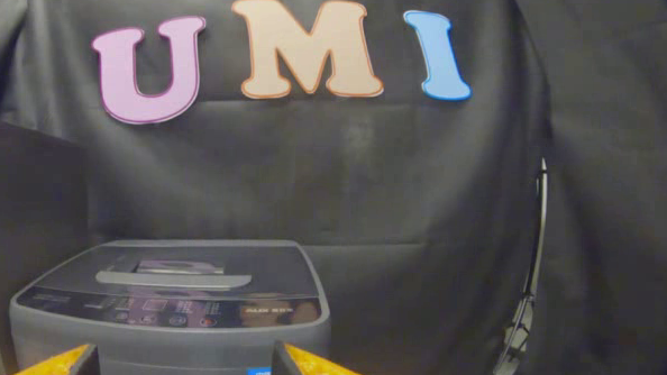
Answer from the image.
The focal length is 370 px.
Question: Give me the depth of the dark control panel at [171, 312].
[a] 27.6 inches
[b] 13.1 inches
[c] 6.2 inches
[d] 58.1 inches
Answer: b

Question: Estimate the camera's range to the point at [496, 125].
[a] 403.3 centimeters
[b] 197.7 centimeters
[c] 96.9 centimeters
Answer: c

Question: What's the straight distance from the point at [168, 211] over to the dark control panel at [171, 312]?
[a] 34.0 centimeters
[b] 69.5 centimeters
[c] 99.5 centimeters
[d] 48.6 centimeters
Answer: d

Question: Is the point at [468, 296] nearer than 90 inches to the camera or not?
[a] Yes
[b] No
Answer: a

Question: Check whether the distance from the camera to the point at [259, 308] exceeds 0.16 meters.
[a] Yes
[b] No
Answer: a

